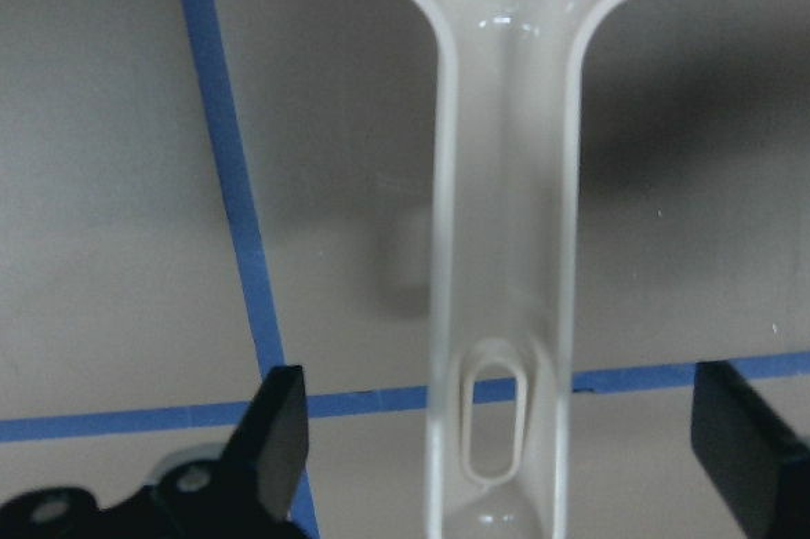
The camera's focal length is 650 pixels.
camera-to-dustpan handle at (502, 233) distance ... 6 inches
